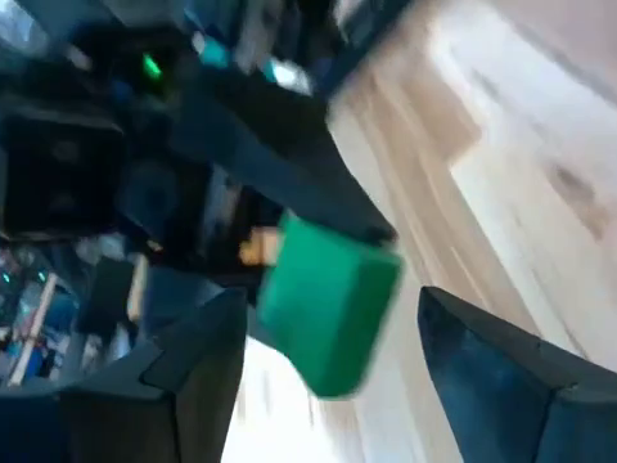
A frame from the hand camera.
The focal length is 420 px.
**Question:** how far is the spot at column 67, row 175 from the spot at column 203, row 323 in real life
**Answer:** 9 cm

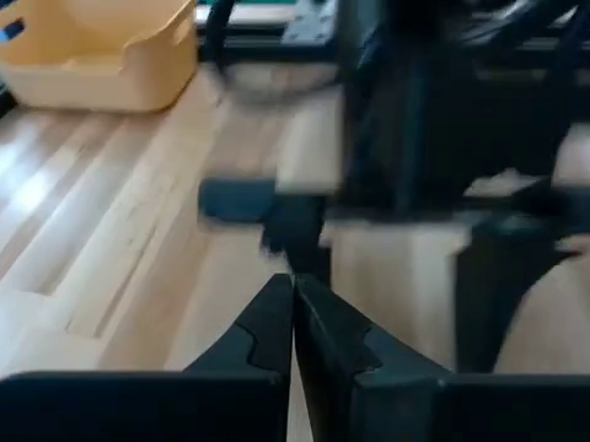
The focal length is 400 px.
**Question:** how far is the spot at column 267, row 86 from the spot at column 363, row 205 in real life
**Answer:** 28 cm

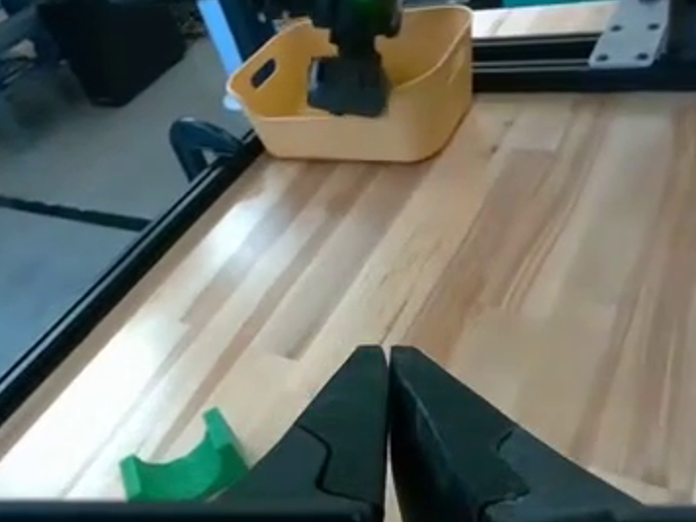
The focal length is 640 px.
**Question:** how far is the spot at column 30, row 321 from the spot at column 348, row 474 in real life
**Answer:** 225 cm

